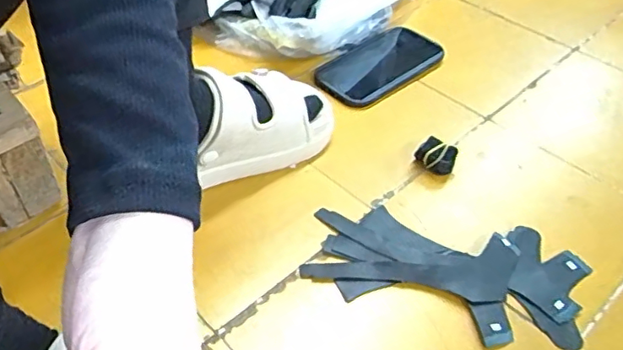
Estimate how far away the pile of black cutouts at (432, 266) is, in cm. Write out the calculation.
Opposite edges: (298, 268), (580, 307)
Real size ≈ 25.7 cm
Size in pixels = sqrt((580 - 298)^2 + (307 - 268)^2) = 285 px
Focal length ≈ 560 px
Depth = focal length * real size / size in pixels = 560 * 25.7 / 285 = 50.5 cm
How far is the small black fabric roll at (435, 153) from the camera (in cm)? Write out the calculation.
Opposite edges: (416, 149), (453, 167)
Real size ≈ 4.3 cm
Size in pixels = sqrt((453 - 416)^2 + (167 - 149)^2) = 41 px
Depth = focal length * real size / size in pixels = 560 * 4.3 / 41 = 58.7 cm
